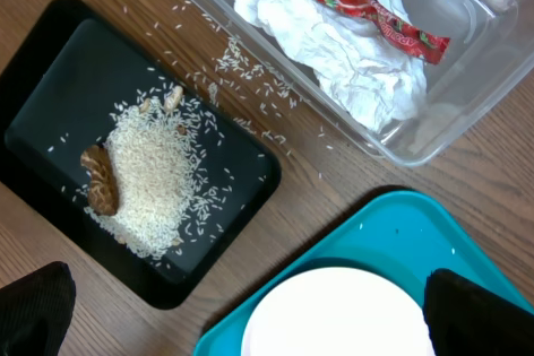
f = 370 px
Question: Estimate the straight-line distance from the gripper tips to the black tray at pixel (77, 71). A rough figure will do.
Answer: 35 cm away.

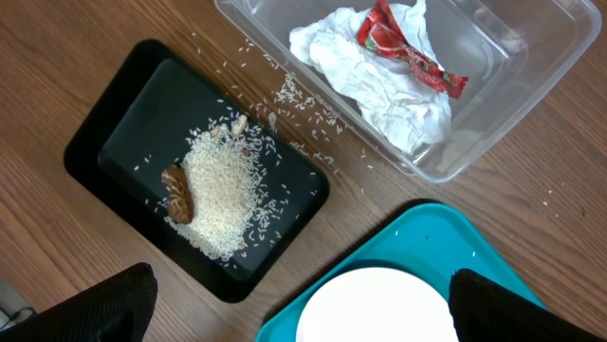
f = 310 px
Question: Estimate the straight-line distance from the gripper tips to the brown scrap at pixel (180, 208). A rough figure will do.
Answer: 30 cm away.

